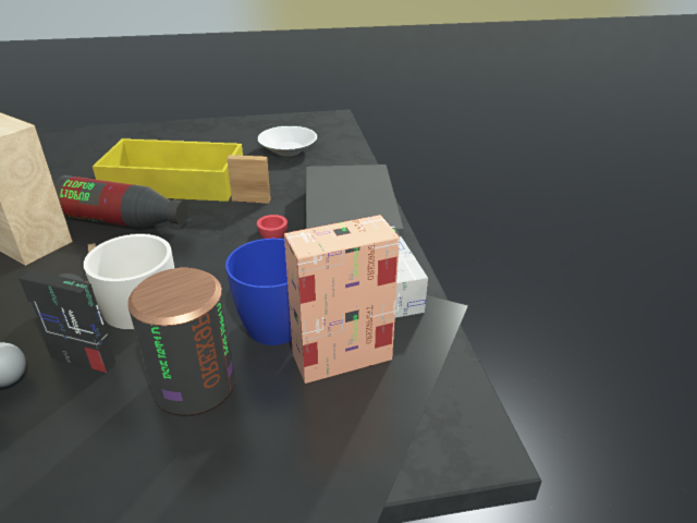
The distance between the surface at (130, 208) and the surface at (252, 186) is 166 millimetres.
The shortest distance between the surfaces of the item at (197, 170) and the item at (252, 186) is 7 millimetres.
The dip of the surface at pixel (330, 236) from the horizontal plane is 0°.
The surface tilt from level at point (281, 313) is 83°.
